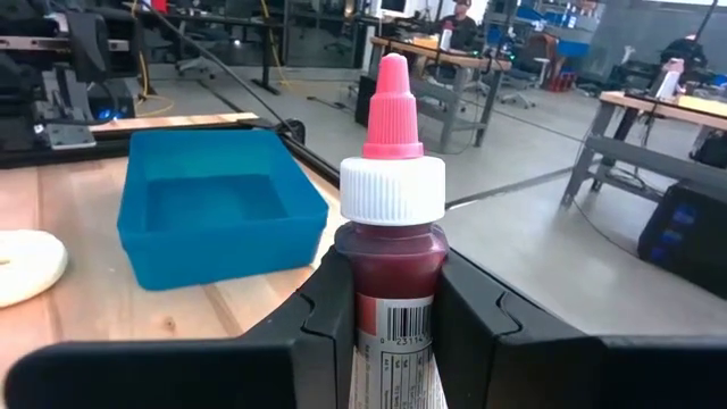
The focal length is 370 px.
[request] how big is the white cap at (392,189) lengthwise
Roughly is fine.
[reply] 1 inch.
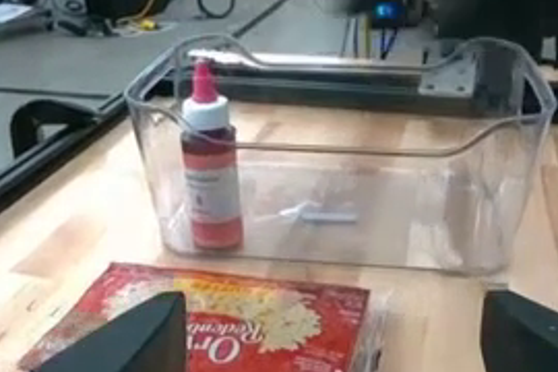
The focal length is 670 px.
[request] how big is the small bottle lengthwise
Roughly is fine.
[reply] 5 inches.
